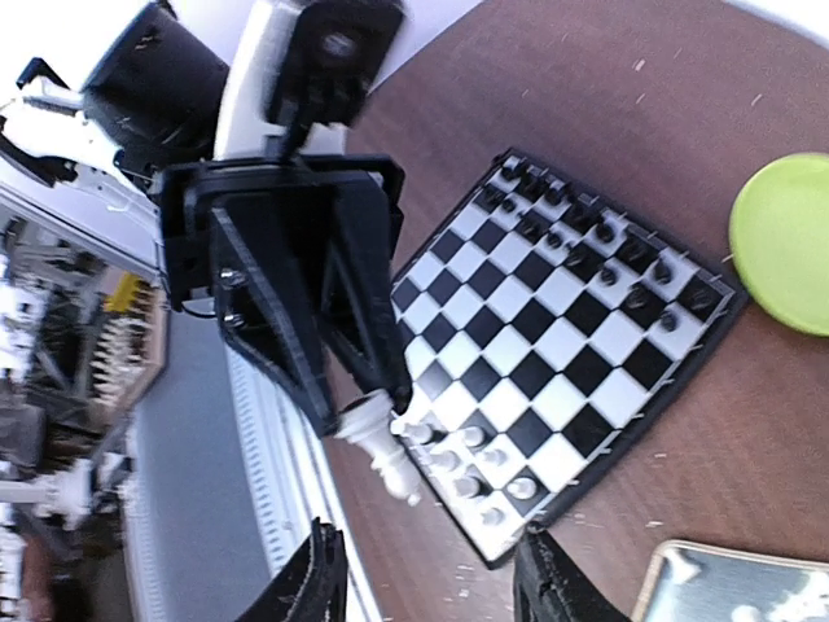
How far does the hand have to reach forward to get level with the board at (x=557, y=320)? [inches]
9.4 in
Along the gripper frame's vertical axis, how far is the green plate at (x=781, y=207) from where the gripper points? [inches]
Up: 2.2 in
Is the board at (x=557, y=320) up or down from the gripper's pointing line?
Down
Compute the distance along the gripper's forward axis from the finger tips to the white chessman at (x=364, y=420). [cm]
3.4 cm
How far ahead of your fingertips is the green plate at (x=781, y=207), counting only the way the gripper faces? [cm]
20.8 cm
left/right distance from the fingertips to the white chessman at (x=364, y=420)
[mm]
Left: 17 mm
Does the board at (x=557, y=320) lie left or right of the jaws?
Right
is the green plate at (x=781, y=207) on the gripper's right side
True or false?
True
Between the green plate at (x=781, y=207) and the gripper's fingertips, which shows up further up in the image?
The green plate at (x=781, y=207)
